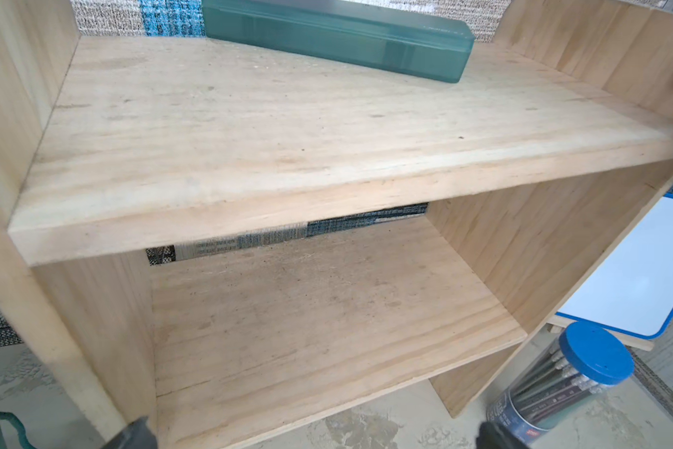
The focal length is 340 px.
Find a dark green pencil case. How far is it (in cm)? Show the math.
Position in the image: (337, 31)
Edges: (201, 4), (470, 54)
Size in the image = sqrt((470 - 201)^2 + (54 - 4)^2) = 274 px
Real size: about 17.8 cm
Depth = focal length * real size / size in the image = 340 * 17.8 / 274 = 22.1 cm
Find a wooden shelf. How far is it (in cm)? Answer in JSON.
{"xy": [322, 127], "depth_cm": 15.5}
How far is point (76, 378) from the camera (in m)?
0.148
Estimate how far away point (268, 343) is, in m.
0.323
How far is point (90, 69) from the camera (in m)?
0.183
